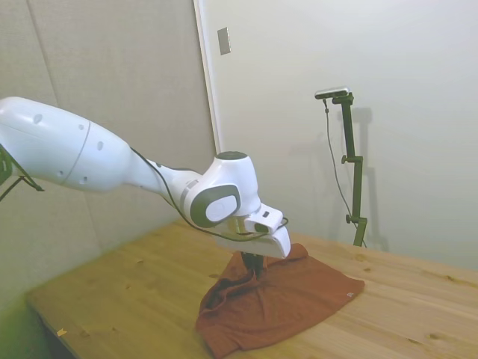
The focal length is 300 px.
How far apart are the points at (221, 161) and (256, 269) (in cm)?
30.9
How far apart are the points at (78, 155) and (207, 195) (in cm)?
23.3
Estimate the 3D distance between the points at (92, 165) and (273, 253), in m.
0.431
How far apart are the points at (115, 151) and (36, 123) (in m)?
0.105
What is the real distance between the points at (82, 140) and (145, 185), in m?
0.203
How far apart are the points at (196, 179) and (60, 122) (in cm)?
27.4
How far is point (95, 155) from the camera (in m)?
0.435
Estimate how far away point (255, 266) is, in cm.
74.4
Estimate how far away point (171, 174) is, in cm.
65.2
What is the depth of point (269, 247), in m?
0.681
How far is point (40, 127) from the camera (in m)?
0.397
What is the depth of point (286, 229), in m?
0.675
